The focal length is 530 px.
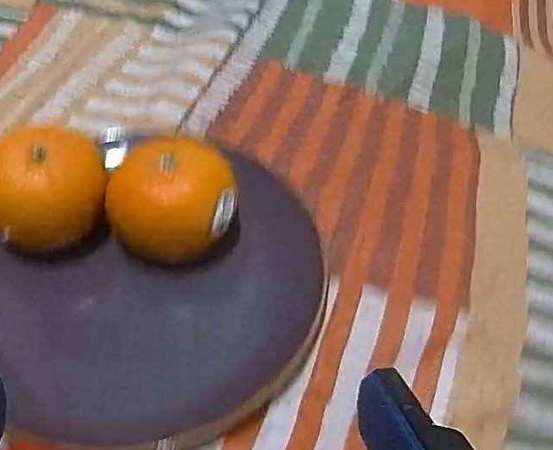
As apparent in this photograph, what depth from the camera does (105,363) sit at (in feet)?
0.716

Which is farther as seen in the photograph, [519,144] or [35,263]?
[519,144]

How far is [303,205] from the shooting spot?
26.9cm

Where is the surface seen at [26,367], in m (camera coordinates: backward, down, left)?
(-0.211, 0.064, 0.110)

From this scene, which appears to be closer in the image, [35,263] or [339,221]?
[35,263]

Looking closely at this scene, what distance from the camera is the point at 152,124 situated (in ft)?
1.064

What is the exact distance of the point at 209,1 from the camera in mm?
432

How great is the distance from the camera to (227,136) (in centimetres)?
32.9

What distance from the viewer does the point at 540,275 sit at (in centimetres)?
27.0

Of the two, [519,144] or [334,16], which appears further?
[334,16]

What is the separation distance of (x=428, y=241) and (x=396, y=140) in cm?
8.4

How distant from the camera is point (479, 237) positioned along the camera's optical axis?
0.282 metres

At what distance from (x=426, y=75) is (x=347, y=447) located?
0.286 m

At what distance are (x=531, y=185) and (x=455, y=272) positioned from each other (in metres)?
0.102

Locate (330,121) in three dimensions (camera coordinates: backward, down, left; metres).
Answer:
(-0.348, -0.068, -0.037)

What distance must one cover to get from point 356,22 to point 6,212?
12.39 inches

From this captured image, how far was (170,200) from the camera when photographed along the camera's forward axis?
0.771 ft

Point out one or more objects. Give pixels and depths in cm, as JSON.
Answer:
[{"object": "dark round plate", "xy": [126, 333], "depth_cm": 23.0}]
